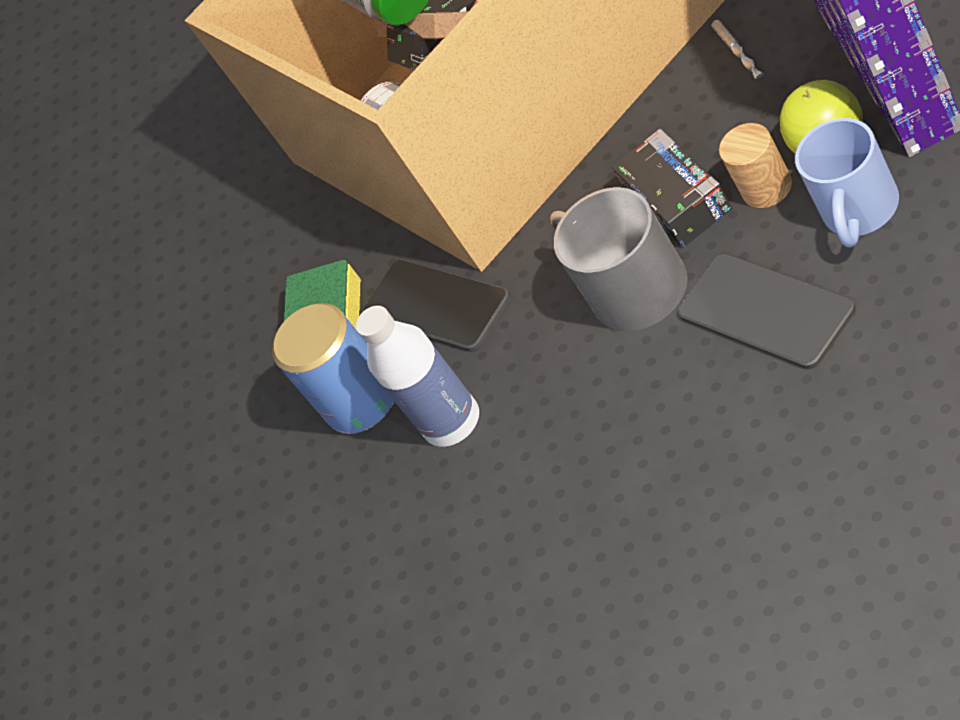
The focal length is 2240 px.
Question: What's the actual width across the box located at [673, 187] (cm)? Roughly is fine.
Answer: Approximately 6 cm

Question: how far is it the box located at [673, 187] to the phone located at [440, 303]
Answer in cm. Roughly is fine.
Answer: Approximately 25 cm

